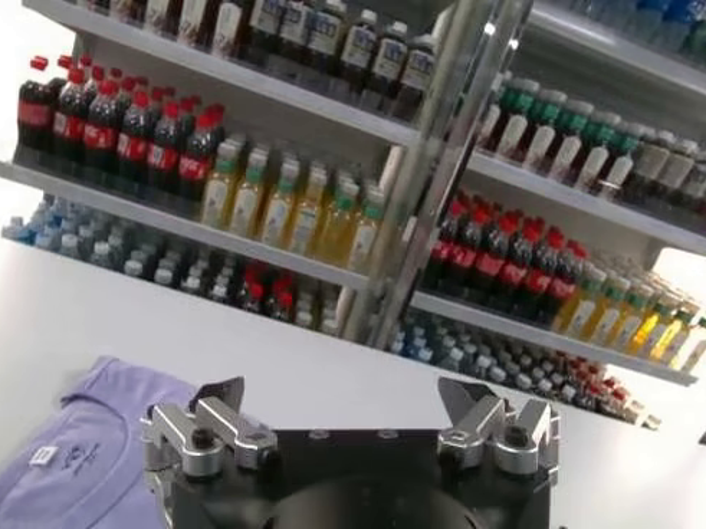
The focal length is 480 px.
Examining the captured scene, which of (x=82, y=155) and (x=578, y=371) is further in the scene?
(x=578, y=371)

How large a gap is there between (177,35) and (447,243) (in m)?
0.78

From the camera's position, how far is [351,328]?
1189 millimetres

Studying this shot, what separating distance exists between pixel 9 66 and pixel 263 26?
837mm

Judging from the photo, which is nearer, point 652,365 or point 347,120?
point 347,120

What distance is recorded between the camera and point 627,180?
1251mm

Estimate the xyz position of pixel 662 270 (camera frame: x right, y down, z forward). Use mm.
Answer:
(1004, 22, 1622)

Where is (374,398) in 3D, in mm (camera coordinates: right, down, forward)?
(23, 149, 527)

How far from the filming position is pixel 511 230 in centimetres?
121.4

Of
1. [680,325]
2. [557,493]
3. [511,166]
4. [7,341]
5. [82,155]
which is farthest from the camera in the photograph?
[680,325]

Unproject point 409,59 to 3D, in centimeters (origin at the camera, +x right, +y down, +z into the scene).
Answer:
(12.4, -46.0, 108.6)

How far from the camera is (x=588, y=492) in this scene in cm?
51.6

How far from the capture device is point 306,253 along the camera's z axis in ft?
3.77

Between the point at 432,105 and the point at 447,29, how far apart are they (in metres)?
0.19

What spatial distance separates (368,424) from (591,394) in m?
1.10

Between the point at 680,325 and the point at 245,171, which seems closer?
the point at 245,171

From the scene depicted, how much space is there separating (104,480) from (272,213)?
0.84 metres

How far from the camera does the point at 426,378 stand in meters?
0.61

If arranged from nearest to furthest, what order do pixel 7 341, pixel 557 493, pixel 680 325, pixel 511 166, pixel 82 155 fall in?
pixel 7 341 < pixel 557 493 < pixel 82 155 < pixel 511 166 < pixel 680 325

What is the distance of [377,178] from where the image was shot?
1487mm

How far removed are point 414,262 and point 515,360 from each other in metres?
0.62

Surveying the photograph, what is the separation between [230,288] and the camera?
47.46 inches

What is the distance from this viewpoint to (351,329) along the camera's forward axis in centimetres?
118.7
